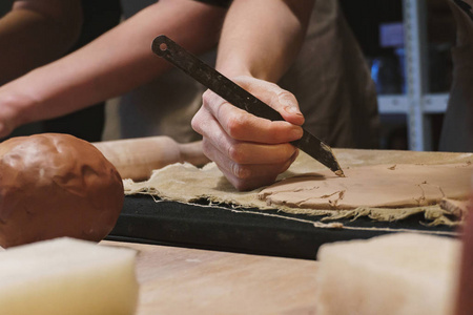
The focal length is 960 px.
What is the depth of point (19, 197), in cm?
66.6
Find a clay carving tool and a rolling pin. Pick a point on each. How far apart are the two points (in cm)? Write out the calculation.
Clay carving tool: pixel (238, 96), depth ≈ 82.1 cm
Rolling pin: pixel (149, 154), depth ≈ 98.1 cm
Difference in the image plane ≈ 10.3 cm
Depth difference = 98.1 - 82.1 = 16.0 cm
Total distance = √(difference in the image plane² + depth difference²) = √(10.3² + 16.0²) = 19.0 cm
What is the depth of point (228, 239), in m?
0.703
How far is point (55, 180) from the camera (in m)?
0.667
